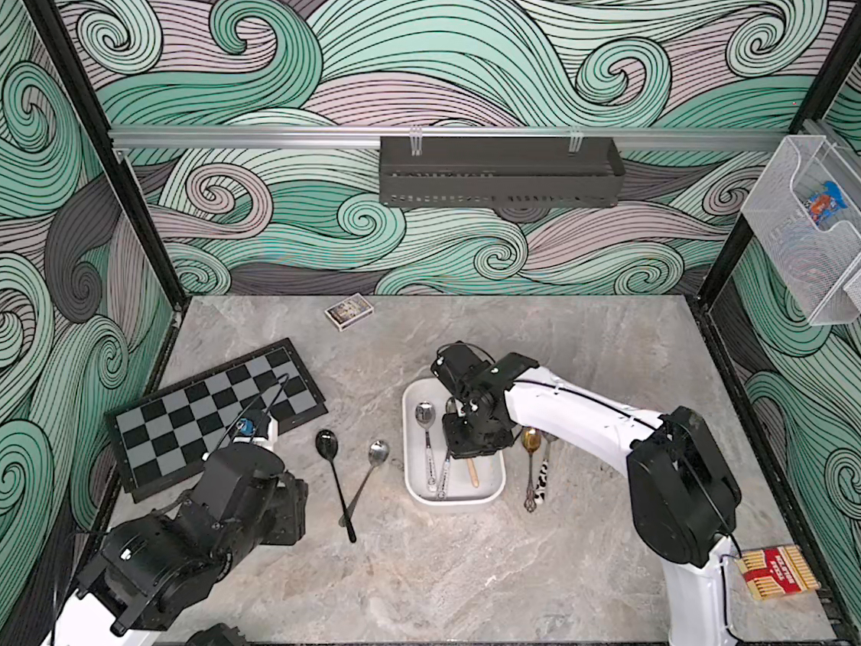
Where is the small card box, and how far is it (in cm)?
(346, 312), 119.1 cm
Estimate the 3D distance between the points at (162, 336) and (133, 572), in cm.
87.7
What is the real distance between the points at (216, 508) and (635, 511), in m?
0.39
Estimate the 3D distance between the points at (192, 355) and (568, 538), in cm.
80.1
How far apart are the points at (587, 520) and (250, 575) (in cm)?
54.3
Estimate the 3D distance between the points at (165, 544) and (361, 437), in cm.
56.7
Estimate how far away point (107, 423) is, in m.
0.98
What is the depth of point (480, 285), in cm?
125.7
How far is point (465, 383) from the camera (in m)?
0.75
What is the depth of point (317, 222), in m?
1.14
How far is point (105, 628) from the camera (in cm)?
42.3
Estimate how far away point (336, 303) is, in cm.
121.2
